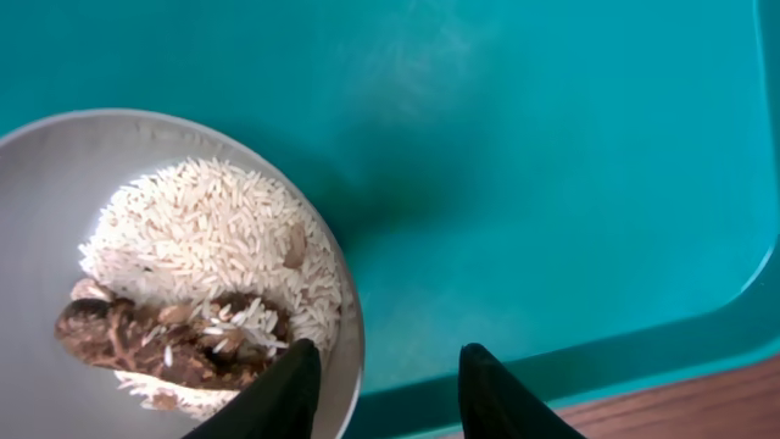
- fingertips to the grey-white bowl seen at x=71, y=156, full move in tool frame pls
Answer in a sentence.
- Go 3.5 in to the left, 1.6 in up and 1.4 in forward.
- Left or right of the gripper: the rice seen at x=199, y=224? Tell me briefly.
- I'm going with left.
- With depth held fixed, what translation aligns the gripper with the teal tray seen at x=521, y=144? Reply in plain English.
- 1.8 in to the right and 1.4 in up to line up with the teal tray.
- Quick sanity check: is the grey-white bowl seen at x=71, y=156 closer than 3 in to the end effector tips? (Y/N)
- N.
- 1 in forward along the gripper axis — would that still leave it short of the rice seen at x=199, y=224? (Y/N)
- Y.
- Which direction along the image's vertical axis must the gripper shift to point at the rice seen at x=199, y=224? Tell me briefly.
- Up, as the camera sees it.
